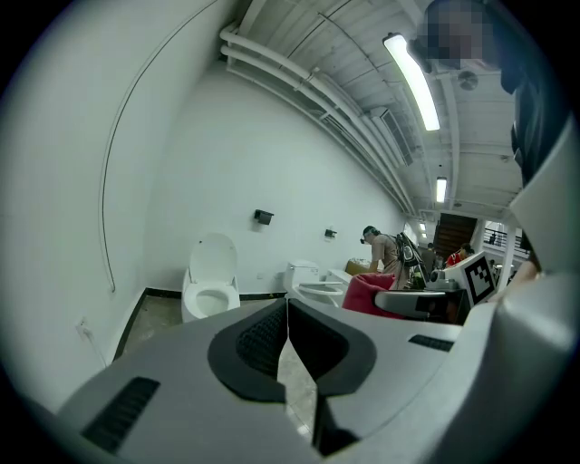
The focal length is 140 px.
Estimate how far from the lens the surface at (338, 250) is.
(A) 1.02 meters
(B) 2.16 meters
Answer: (B) 2.16 meters
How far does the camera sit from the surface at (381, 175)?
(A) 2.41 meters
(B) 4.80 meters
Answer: (A) 2.41 meters
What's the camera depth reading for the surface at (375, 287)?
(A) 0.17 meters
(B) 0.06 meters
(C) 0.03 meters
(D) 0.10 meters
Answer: (A) 0.17 meters
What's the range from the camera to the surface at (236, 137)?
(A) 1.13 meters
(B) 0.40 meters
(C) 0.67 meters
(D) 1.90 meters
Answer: (A) 1.13 meters
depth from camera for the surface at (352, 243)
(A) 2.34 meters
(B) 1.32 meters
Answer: (A) 2.34 meters
